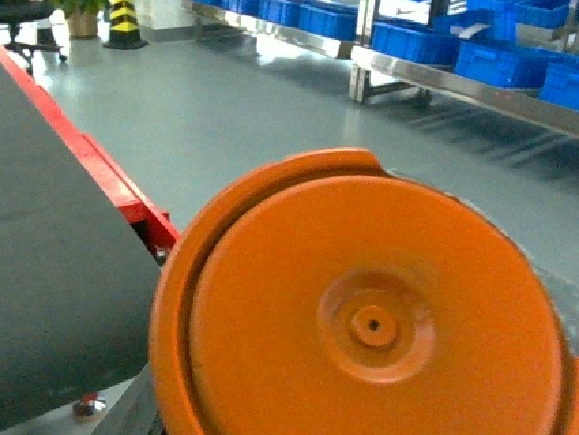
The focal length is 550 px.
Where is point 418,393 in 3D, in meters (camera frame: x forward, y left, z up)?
(0.066, -0.015, -0.021)

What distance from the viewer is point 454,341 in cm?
6.7

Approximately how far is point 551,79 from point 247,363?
8.896 ft

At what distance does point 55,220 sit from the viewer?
542mm

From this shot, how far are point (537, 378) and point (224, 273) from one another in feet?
0.129

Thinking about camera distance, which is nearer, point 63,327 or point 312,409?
point 312,409

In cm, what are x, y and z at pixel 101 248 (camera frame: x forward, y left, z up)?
(50.5, 17.7, -3.0)

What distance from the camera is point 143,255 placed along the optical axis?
0.502 metres

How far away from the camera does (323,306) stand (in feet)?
0.216

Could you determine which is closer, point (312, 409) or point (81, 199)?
point (312, 409)

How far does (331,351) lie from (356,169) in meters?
0.022

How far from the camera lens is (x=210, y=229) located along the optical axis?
0.067m

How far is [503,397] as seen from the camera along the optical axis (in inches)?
2.61

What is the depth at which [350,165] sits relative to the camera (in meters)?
0.069

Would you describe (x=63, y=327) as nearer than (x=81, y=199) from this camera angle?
Yes

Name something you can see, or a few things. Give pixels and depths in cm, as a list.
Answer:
- orange cap (372, 342): 6.6 cm

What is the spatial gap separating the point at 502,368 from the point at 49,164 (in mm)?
674

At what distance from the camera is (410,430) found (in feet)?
0.214
